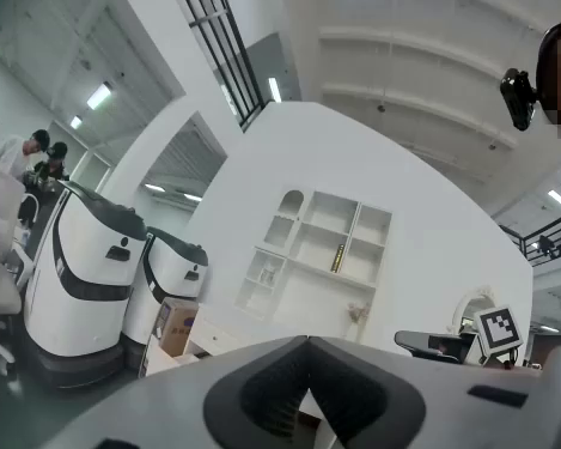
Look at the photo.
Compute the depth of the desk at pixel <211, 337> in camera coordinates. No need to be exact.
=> approx. 91 cm
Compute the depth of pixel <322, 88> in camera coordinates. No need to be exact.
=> approx. 446 cm
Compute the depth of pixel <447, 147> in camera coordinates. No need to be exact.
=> approx. 339 cm
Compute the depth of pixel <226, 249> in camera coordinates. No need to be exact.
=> approx. 183 cm
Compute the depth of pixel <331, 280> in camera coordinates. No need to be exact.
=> approx. 142 cm
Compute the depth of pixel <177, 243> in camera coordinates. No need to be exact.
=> approx. 135 cm
